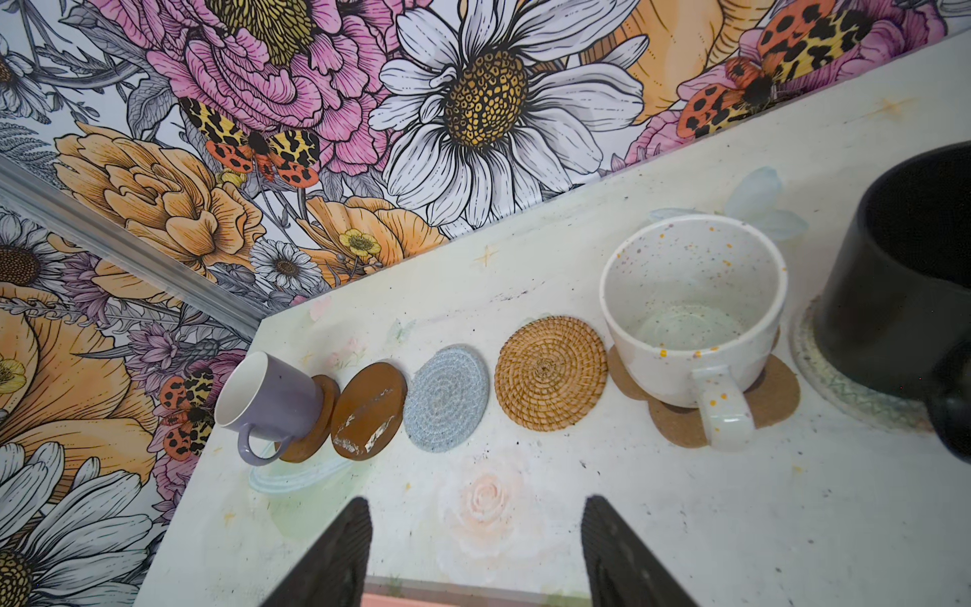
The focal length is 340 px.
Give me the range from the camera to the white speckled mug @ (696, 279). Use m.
0.243m.
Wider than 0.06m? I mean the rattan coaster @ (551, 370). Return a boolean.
True
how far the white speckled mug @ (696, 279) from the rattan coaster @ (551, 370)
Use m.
0.132m.
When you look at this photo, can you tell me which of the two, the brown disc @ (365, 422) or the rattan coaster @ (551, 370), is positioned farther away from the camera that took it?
The brown disc.
